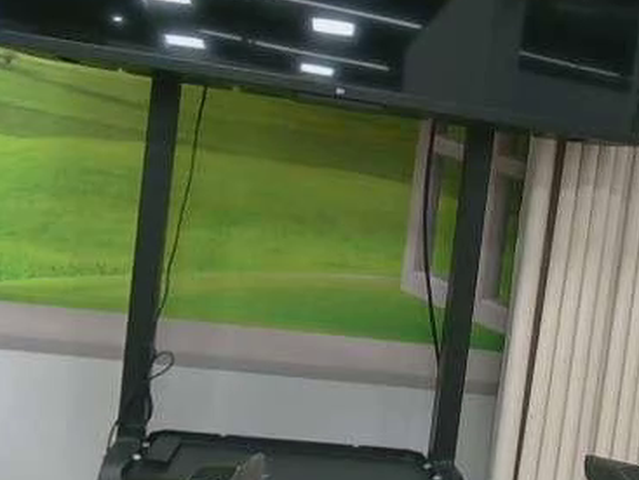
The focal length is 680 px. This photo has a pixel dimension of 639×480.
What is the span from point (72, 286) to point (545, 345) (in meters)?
0.824

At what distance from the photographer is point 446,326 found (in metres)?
1.139

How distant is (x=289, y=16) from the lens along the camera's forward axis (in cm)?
100.4

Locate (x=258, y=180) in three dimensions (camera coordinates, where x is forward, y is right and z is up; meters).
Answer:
(1.246, -0.104, 0.104)

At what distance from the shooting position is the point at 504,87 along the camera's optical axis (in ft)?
3.347

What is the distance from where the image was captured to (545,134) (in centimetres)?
104.8

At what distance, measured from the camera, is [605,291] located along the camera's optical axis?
1.106 metres

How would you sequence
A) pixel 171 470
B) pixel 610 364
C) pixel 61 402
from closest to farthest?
pixel 171 470, pixel 610 364, pixel 61 402

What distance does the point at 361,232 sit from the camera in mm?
1247

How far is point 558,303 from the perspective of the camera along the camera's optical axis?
1.104 m

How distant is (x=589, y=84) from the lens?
102.8cm

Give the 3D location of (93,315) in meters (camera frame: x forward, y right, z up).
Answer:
(1.234, -0.394, -0.136)

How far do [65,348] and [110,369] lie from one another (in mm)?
85

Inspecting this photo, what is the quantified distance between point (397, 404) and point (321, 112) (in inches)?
21.65

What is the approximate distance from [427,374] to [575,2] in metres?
0.672

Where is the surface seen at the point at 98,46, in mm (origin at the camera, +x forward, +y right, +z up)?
(990, -296, 260)

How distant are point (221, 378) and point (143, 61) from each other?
0.553 metres

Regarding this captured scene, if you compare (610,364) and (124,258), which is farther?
(124,258)

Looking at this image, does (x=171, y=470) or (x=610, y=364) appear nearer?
(x=171, y=470)

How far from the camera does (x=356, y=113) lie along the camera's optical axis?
124.7cm

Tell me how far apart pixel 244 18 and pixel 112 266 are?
0.500 m

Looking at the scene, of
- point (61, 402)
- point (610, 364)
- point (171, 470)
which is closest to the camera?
point (171, 470)

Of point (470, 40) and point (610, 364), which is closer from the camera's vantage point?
point (470, 40)
